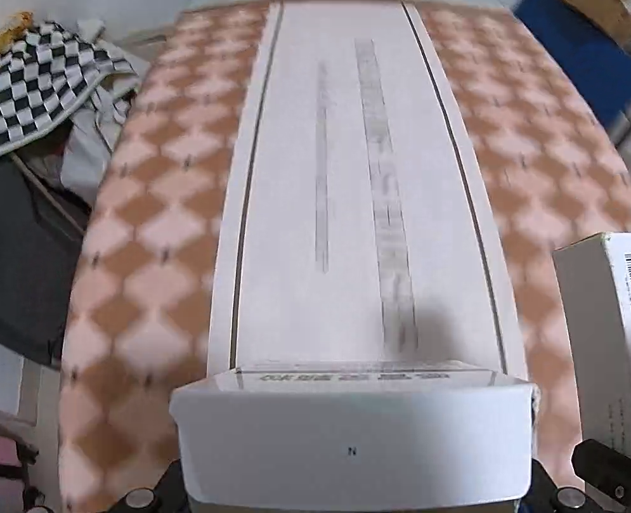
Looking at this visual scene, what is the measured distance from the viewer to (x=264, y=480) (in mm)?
67

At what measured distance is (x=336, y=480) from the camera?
0.066 metres

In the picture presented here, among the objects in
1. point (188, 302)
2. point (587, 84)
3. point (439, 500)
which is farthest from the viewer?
point (587, 84)

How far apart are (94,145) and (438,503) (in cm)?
110.7

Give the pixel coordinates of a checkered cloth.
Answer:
(33, 82)

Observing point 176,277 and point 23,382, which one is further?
point 23,382

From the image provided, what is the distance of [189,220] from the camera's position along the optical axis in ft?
1.155

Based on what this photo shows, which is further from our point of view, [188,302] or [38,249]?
[38,249]

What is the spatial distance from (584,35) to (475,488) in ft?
3.894

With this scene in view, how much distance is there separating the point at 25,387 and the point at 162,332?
3.736ft

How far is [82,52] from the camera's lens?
0.813m

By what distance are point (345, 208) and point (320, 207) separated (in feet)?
0.074

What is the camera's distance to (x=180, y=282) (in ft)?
1.048

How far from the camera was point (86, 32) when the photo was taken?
33.83 inches

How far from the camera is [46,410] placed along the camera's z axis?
1.019m

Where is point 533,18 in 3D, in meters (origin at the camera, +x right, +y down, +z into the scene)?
(0.606, -0.743, 0.864)

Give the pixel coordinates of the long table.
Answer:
(351, 139)

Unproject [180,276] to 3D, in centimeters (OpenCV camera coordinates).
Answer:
(-11.7, 1.5, 32.3)

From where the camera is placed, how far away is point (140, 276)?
1.061ft

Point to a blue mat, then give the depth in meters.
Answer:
[579, 56], 0.793 meters
